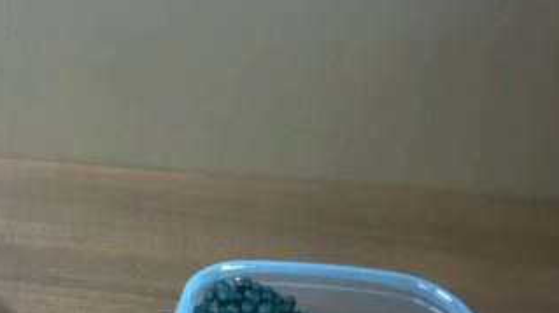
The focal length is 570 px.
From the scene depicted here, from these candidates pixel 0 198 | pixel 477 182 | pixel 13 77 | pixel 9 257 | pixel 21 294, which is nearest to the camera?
pixel 21 294

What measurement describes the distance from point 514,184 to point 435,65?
0.173 meters

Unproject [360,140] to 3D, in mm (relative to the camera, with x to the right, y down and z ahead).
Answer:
(84, -16, 643)

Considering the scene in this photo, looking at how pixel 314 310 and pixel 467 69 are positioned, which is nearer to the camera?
pixel 314 310

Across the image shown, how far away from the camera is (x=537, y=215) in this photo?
64.5 centimetres

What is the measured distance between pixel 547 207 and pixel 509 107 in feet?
0.393

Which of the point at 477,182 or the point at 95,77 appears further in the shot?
the point at 477,182

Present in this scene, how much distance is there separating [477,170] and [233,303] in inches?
17.19

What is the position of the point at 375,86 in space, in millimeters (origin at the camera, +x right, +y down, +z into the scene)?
(96, -72, 620)

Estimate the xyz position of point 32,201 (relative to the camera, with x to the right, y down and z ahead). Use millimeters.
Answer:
(-238, 43, 516)

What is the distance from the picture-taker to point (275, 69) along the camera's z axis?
601 millimetres

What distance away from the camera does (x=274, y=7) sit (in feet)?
1.890

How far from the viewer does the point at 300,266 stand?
0.344 metres

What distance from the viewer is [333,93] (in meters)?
0.619

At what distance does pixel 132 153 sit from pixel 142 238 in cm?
16.1

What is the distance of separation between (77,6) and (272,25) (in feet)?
0.643

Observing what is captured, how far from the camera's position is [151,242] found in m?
0.482

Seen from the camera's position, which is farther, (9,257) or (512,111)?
(512,111)

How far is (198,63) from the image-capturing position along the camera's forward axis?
0.589m

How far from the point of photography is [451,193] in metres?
0.670

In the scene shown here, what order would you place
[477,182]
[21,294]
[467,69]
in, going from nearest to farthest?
[21,294]
[467,69]
[477,182]

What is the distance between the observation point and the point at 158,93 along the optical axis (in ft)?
1.958

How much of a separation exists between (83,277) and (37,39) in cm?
27.5
